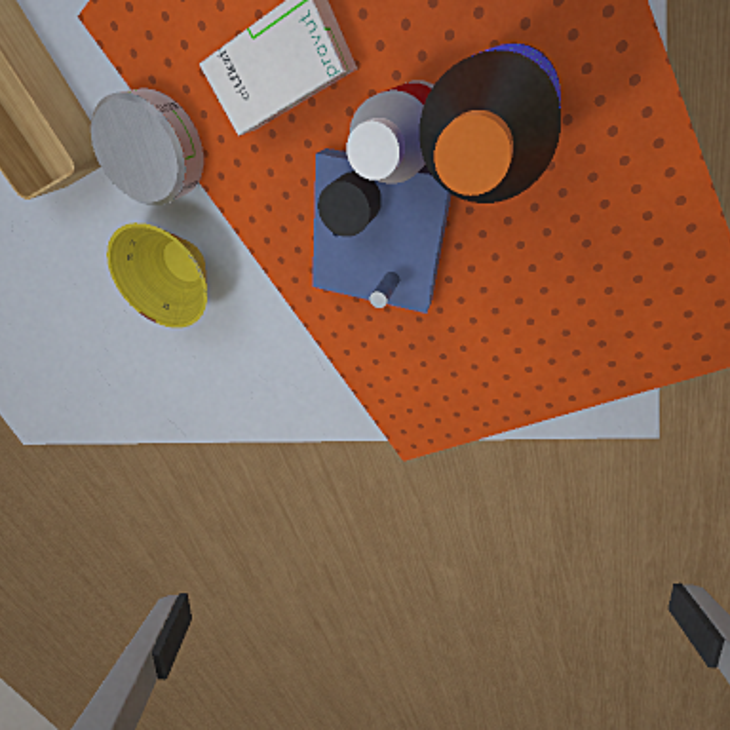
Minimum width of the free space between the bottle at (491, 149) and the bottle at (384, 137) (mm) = 4 mm
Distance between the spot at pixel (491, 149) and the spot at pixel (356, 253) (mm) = 222 mm
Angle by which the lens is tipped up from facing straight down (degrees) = 38°
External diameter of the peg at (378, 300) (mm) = 13 mm
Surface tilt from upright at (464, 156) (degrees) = 90°
